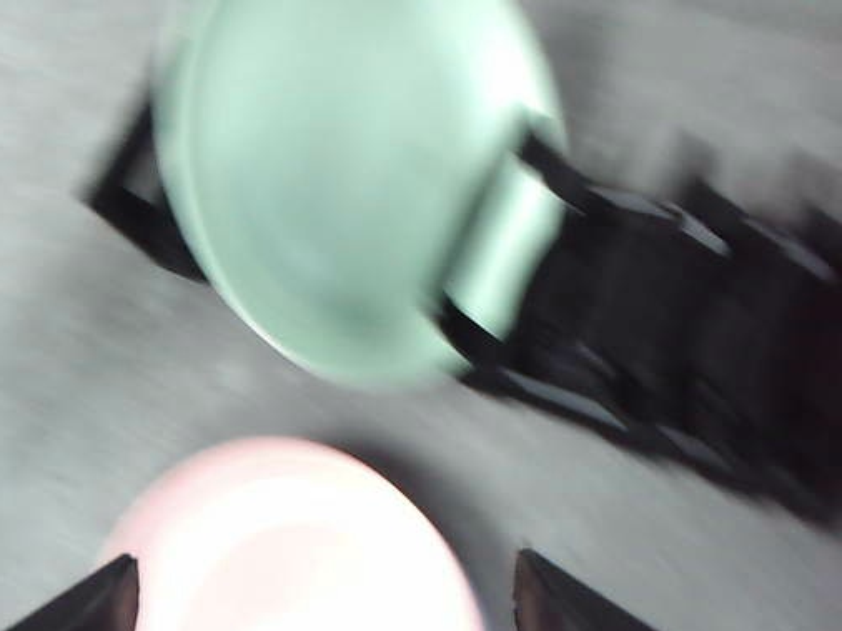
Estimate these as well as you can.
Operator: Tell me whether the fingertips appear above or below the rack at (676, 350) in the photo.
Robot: The fingertips appear below the rack at (676, 350) in the photo.
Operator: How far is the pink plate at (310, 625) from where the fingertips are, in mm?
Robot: That's about 259 mm.
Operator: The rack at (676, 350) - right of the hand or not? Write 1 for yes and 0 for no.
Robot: 1
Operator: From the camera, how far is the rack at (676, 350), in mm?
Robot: Somewhere near 319 mm.
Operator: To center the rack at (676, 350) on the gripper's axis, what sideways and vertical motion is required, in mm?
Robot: The gripper should go 149 mm right and 25 mm down.
